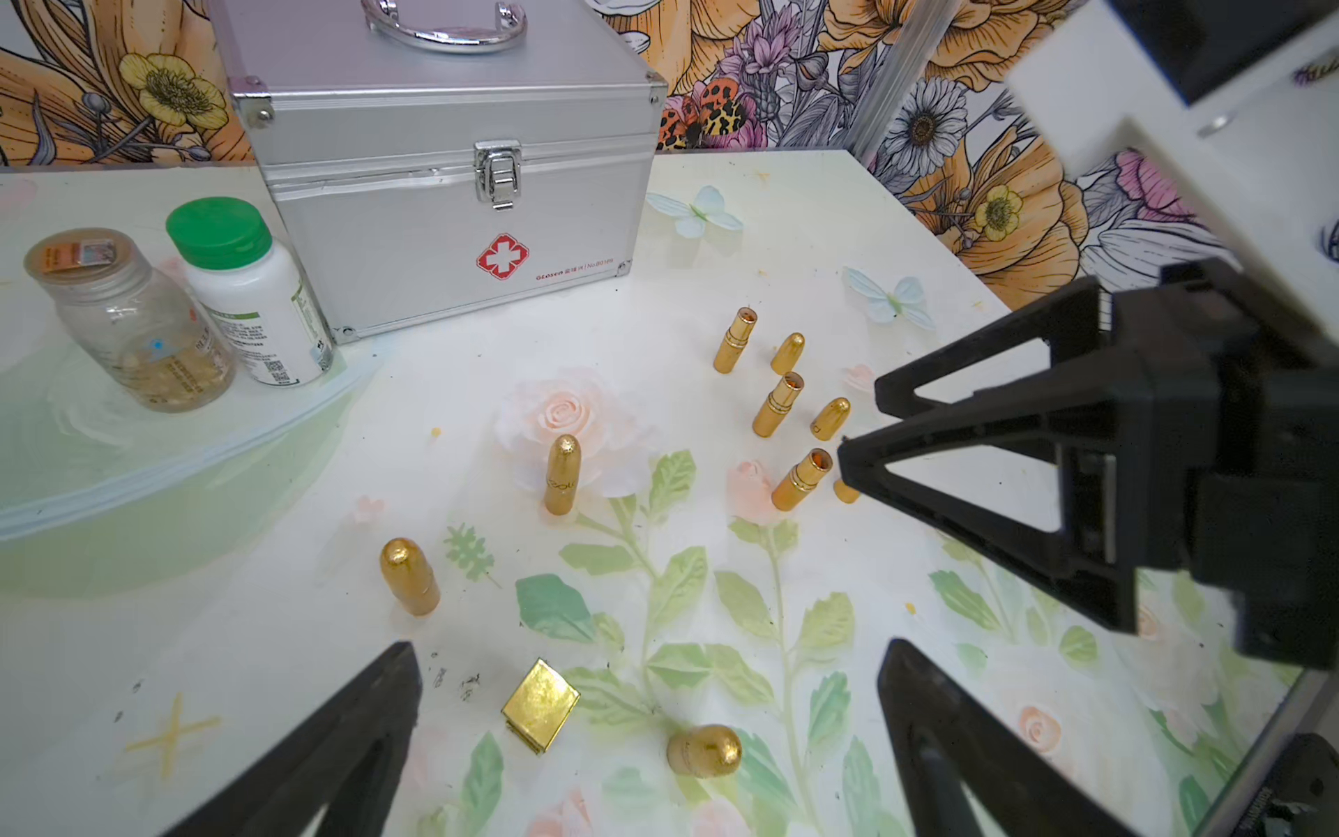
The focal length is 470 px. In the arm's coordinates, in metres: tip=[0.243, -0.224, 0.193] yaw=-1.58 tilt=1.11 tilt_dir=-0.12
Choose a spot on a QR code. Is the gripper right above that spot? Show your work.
QR code: at (278, 370)
Spot straight below the gripper: (580, 731)
Offset right in the picture ~ -0.211 m
Offset up in the picture ~ 0.181 m
Picture right, in the arm's axes = (cos(yaw), sin(yaw)) = (cos(-1.58), sin(-1.58)) = (-0.009, -1.000)
Picture up, in the arm's axes = (-sin(yaw), cos(yaw)) = (1.000, -0.009)
Move = offset right * picture right + offset up * picture up = -0.211 * (-0.009, -1.000) + 0.181 * (1.000, -0.009) = (0.183, 0.209) m
Target = tip + move = (0.243, -0.224) + (0.183, 0.209) = (0.426, -0.015) m
Distance to move = sqrt(0.183**2 + 0.209**2) = 0.278 m
Lined up (within 0.02 m)? 0.278 >= 0.02, so no
